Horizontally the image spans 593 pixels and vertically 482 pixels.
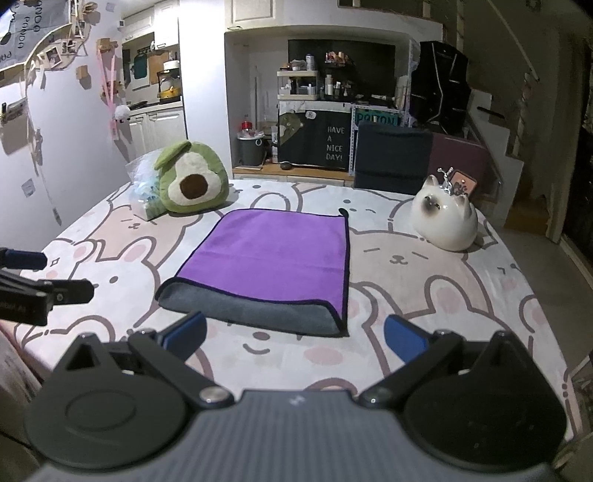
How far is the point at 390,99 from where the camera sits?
2.028 metres

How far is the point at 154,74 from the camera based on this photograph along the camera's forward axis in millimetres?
2279

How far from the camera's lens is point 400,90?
1.881 meters

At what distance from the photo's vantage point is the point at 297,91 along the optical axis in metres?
1.976

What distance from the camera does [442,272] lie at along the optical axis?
0.468 metres

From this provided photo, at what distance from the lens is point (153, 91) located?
237.8 centimetres

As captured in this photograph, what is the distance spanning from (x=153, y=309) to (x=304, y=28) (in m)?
2.225

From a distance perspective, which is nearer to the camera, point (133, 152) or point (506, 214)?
point (133, 152)

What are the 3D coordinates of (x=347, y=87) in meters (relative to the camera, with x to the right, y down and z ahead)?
(0.401, -1.301, 1.873)

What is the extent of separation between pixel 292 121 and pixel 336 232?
6.115 ft

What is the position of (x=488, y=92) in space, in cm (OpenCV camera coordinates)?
(151.2, -125.7, 149.2)

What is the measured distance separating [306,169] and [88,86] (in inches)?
72.05

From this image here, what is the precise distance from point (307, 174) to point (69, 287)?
7.342 ft

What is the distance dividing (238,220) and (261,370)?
37.2 centimetres

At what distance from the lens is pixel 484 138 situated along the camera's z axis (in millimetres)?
1706

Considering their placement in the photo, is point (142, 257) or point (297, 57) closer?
point (142, 257)

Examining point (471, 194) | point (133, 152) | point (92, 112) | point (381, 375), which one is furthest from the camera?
point (133, 152)

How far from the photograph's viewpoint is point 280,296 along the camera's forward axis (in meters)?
0.423

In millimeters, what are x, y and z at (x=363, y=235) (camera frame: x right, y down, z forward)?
(141, -36, 569)

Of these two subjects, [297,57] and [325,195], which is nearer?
[325,195]

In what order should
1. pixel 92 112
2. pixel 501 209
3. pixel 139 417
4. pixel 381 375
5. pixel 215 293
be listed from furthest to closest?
pixel 501 209 > pixel 92 112 > pixel 215 293 > pixel 381 375 > pixel 139 417

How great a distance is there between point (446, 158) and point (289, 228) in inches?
66.40

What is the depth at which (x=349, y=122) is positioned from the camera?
6.582ft
